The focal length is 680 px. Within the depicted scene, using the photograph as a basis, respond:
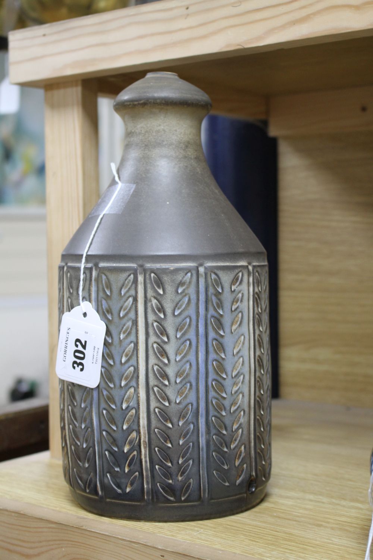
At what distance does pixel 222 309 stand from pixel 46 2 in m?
0.67

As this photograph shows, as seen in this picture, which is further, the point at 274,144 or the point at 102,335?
the point at 274,144

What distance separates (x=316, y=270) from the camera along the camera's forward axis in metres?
1.25

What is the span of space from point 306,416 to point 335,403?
0.13m

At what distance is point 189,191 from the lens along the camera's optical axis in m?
0.68

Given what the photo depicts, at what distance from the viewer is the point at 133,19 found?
75 cm

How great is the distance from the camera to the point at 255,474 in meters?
0.69

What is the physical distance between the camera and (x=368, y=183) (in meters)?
1.19

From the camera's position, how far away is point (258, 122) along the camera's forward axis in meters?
1.24

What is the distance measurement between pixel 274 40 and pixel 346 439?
0.56 metres

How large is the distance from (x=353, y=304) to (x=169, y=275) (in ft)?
2.18

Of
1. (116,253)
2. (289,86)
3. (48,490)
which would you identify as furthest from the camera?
(289,86)

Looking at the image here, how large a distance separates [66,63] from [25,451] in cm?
68

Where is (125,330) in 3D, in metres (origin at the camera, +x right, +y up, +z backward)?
(-0.06, -0.05, -0.63)

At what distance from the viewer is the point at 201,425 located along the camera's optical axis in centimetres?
64

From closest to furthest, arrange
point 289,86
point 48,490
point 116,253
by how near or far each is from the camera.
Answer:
point 116,253, point 48,490, point 289,86

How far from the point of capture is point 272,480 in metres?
0.78

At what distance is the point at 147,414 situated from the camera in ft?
2.08

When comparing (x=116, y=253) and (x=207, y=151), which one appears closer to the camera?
(x=116, y=253)

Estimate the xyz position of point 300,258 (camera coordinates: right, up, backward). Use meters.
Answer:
(0.21, 0.04, -1.26)

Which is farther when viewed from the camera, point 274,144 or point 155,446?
point 274,144

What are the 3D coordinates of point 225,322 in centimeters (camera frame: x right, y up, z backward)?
(4, -4, -65)

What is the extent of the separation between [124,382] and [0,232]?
195 cm
